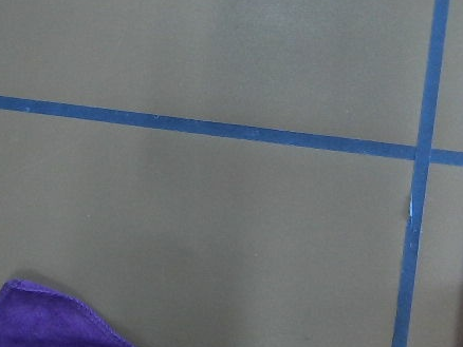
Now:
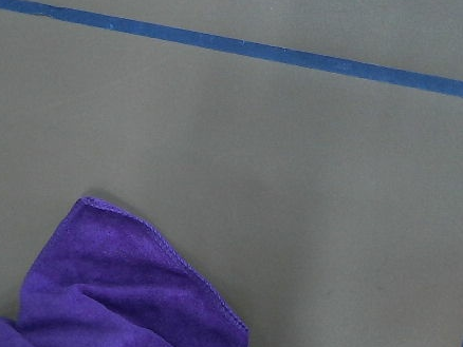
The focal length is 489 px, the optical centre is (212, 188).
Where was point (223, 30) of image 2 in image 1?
[137, 106]
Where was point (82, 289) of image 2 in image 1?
out of view
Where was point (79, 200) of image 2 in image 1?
[6, 284]
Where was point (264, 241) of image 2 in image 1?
[194, 304]
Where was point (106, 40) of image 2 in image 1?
[23, 122]
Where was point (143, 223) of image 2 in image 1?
[73, 299]
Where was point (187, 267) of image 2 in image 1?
[121, 339]
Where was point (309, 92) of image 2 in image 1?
[222, 159]
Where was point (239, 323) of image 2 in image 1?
out of view
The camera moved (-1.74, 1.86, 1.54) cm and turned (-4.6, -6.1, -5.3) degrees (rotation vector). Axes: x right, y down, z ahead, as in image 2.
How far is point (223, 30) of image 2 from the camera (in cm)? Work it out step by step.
In image 1: (137, 106)
Lens distortion: small
Corrected for the turn = (137, 106) rotated by (4.6, 6.1, 5.3) degrees = (198, 62)
Shift in y = 62 - 30 = 32 px
Pixels from centre = 62 - 188 = -126 px
Depth = (focal length × move down - pixels from centre × move ahead) / shift = (489 × 1.86 - (-126) × 1.54) / 32 = (909.54 - (-194.04)) / 32 = 1103.58 / 32 = 34.5 cm
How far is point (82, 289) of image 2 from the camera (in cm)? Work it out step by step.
In image 1: out of view, so can't triangulate
Estimated depth ≈ 34.8 cm
